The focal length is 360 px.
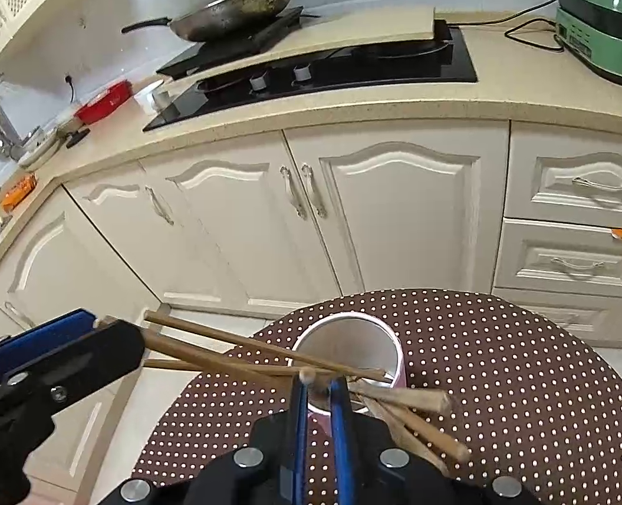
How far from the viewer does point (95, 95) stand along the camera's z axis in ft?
4.302

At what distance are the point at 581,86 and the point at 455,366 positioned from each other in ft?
1.840

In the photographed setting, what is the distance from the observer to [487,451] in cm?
25.2

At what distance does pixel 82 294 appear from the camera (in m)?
1.050

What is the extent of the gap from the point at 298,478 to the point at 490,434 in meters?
0.271

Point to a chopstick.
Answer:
(309, 379)

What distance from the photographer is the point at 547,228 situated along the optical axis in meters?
0.623

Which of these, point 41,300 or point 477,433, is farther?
point 41,300

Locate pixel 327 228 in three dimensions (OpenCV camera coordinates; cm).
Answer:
(3.7, -5.5, 82.4)

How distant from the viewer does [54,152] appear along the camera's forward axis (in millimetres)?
1179

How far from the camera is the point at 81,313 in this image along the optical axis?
141 millimetres

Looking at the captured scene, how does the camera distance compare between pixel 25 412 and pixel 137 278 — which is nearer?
pixel 25 412

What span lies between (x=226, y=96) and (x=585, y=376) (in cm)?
82.5

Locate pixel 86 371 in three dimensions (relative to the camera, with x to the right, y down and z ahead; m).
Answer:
(-0.070, 0.035, 0.093)

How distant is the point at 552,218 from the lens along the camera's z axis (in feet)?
1.971

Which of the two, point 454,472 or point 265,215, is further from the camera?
point 265,215

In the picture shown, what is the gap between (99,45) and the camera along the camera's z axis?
1.150m

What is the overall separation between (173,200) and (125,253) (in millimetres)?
442
